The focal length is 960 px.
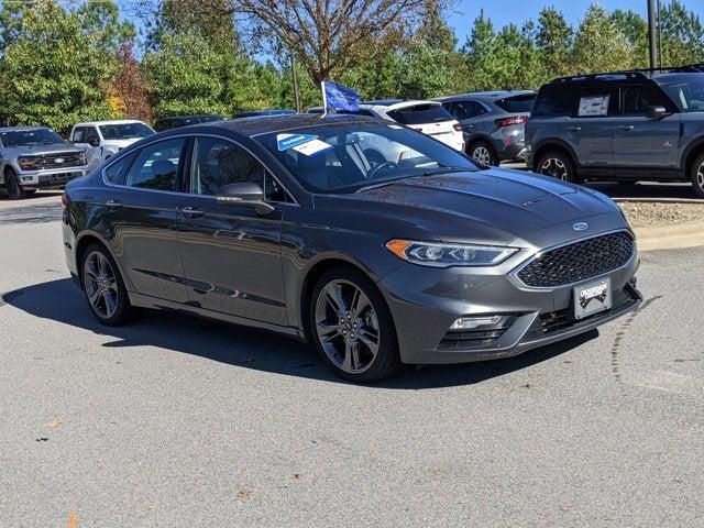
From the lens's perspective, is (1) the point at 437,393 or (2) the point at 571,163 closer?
(1) the point at 437,393

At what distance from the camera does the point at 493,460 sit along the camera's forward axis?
446 cm

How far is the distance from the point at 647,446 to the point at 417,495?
44.8 inches

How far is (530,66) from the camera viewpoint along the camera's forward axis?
51.7 meters

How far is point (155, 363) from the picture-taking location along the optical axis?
672 centimetres

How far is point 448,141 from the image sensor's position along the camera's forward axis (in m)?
18.0

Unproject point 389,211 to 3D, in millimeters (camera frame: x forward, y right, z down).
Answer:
(5570, 221, -304)

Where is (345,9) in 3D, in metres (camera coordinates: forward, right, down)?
(15.93, -0.10, -4.24)

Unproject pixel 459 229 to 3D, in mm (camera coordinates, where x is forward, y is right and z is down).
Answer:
(5328, 598, -193)

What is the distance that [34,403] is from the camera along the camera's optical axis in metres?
6.02

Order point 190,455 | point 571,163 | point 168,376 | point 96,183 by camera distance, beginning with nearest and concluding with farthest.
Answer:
point 190,455 → point 168,376 → point 96,183 → point 571,163

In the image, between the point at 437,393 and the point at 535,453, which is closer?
the point at 535,453

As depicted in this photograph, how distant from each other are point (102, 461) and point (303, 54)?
40.5ft

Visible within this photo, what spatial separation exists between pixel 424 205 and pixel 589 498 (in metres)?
2.19

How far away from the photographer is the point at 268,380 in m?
6.08

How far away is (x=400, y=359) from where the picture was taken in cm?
548

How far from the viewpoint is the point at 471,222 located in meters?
5.37

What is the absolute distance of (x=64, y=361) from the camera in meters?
6.99

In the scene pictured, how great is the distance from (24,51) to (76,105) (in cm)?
260

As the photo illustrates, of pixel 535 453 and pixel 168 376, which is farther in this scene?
pixel 168 376

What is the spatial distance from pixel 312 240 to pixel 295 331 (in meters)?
0.66

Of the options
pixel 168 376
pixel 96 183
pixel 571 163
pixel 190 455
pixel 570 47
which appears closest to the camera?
pixel 190 455

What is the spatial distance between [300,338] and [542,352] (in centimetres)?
154
